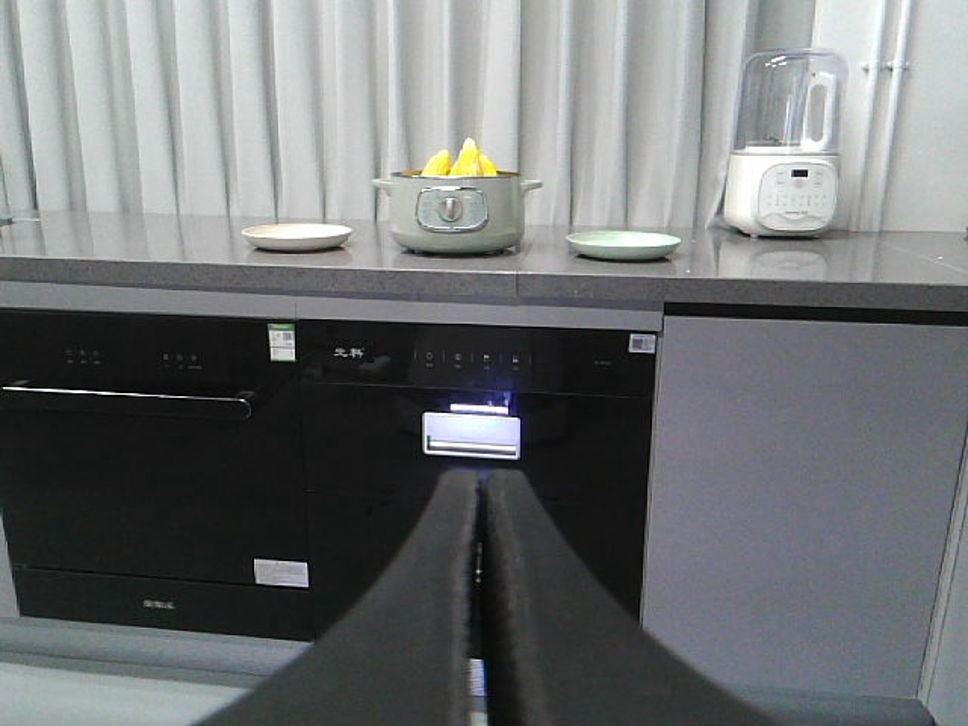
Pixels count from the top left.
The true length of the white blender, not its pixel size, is 0.37 meters.
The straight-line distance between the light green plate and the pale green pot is 0.32 meters.
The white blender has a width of 0.21 meters.
